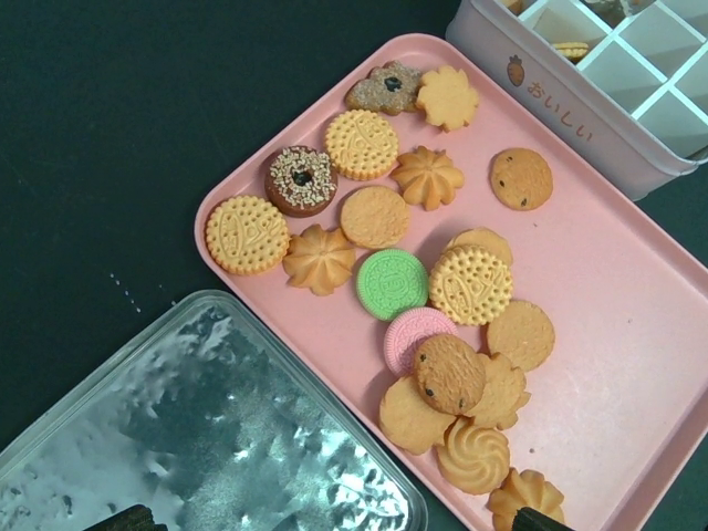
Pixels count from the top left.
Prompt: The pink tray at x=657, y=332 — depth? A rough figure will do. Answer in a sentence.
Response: Its depth is about 307 millimetres.

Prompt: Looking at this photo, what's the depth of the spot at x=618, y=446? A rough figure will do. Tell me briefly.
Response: 287 millimetres.

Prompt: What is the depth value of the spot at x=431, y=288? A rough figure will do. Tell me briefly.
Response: Roughly 279 millimetres from the viewpoint.

